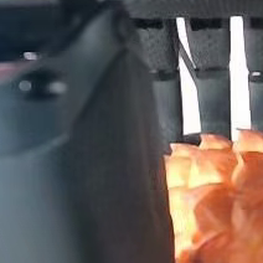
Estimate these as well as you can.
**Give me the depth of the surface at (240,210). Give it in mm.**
It's 87 mm away.

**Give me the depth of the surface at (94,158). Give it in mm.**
It's 50 mm away.

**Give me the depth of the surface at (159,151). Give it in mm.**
It's 62 mm away.

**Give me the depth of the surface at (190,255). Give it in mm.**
It's 87 mm away.

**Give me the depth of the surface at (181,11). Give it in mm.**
It's 97 mm away.

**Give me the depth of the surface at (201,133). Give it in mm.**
It's 149 mm away.

